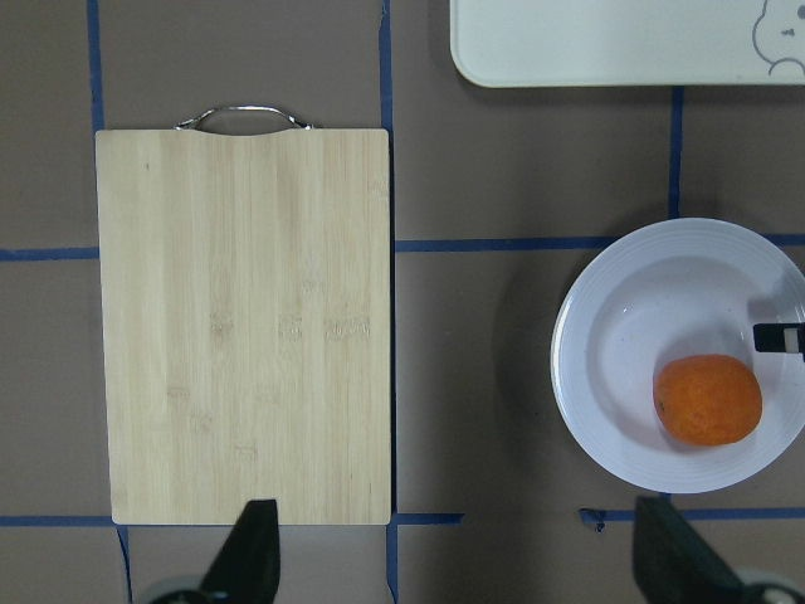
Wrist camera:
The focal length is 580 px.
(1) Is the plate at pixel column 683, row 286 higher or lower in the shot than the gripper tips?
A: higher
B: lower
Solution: A: higher
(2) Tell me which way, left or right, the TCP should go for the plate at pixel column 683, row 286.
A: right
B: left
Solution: A: right
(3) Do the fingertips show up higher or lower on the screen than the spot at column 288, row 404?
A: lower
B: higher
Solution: A: lower
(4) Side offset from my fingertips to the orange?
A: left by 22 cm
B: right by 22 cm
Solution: B: right by 22 cm
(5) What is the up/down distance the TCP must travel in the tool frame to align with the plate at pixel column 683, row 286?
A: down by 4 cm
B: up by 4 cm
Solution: B: up by 4 cm
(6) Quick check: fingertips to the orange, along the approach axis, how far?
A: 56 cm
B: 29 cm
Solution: B: 29 cm
